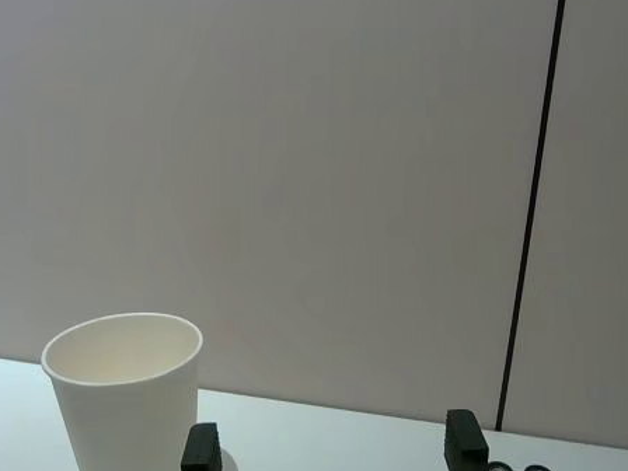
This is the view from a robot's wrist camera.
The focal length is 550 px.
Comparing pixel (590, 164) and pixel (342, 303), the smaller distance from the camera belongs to pixel (590, 164).
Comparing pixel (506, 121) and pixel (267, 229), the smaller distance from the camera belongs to pixel (506, 121).
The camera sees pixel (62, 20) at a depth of 41.2 cm.
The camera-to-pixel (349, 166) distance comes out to 39.2 cm.
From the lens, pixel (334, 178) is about 39.8 cm away.
